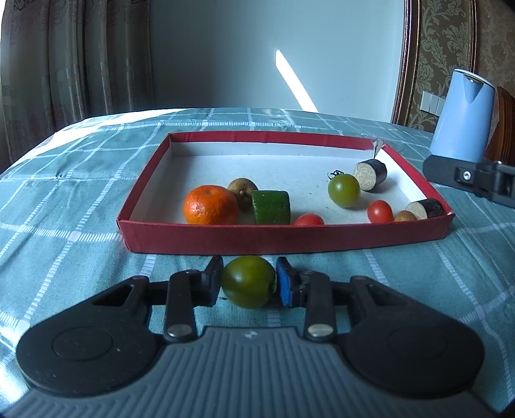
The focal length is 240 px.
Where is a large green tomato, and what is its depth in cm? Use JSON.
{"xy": [248, 281], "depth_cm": 12.5}
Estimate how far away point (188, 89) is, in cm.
111.1
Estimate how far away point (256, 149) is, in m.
0.323
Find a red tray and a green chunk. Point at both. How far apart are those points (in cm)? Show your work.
Red tray: pixel (289, 240), depth ≈ 16.9 cm
Green chunk: pixel (270, 207), depth ≈ 18.8 cm
Gap across the image ≈ 2.6 cm
Depth gap = 18.8 − 16.9 = 1.9 cm
Straight-line distance = √(gap across the image² + depth gap²) = √(2.6² + 1.9²) = 3.2 cm
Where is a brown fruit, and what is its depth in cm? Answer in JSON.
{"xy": [243, 193], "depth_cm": 20.9}
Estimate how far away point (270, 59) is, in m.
0.956
